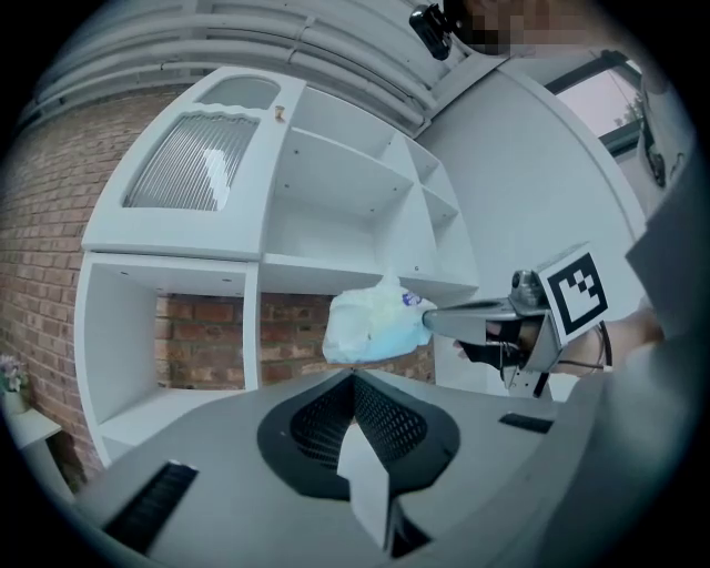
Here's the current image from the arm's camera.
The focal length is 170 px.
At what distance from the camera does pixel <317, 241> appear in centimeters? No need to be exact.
About 52 centimeters
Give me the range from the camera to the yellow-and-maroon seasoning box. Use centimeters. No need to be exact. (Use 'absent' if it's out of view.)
absent
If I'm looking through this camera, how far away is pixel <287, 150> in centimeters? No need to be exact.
About 32 centimeters
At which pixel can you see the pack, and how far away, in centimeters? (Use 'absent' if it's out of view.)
<372, 325>, 17 centimeters
